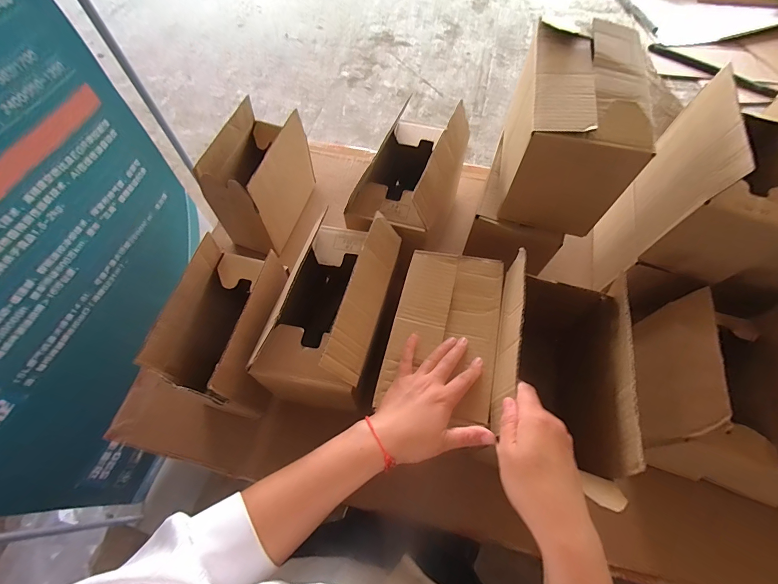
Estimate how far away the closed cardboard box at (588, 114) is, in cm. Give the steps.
Edge pixels: (593, 20), (593, 225)
Real size ≈ 29.0 cm
Size in the image = 225 - 20 = 205 px
Focal length ≈ 350 px
Distance = focal length · real size / size in the image = 350 · 29.0 / 205 = 49.5 cm
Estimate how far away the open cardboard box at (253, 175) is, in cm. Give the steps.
Edge pixels: (297, 110), (230, 239)
Real size ≈ 26.7 cm
Size in the image = √((297 - 230)² + (239 - 110)²) = 145 px
Distance = focal length · real size / size in the image = 350 · 26.7 / 145 = 64.4 cm
